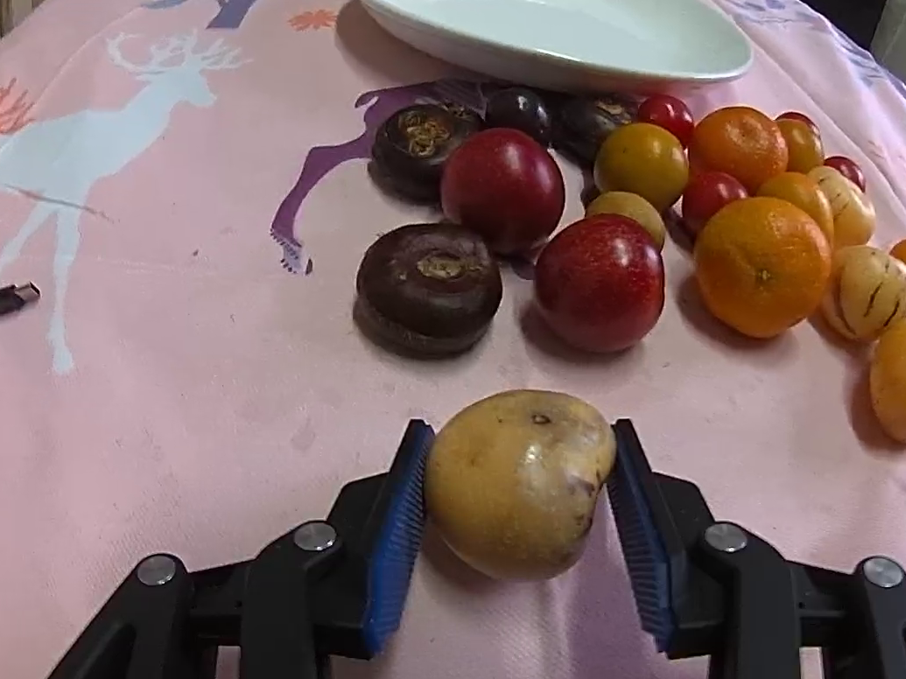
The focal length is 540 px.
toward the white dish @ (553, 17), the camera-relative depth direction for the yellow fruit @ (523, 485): farther
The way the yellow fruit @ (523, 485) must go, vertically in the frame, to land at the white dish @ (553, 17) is up.
